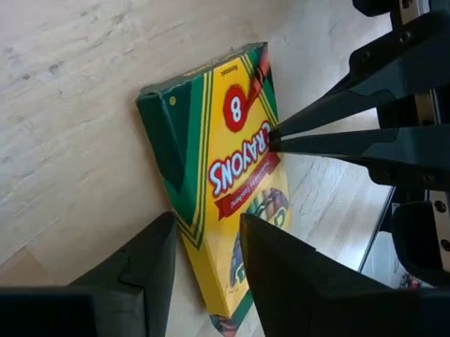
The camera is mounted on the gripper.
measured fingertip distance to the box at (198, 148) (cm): 2.8
